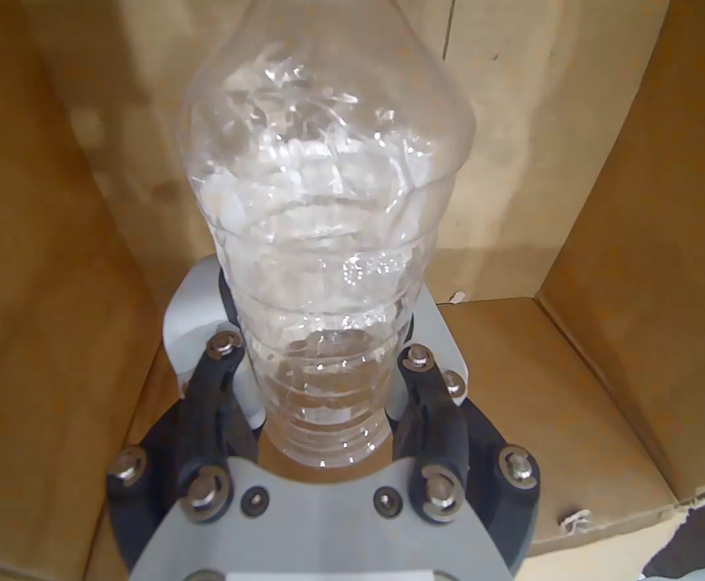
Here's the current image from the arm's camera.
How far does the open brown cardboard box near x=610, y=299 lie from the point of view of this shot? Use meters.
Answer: 0.193
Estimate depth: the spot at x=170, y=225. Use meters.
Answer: 0.170
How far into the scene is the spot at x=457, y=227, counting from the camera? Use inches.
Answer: 8.2
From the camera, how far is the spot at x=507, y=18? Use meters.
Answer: 0.134
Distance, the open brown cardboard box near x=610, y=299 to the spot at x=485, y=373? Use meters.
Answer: 0.086
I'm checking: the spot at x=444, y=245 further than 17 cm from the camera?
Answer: Yes
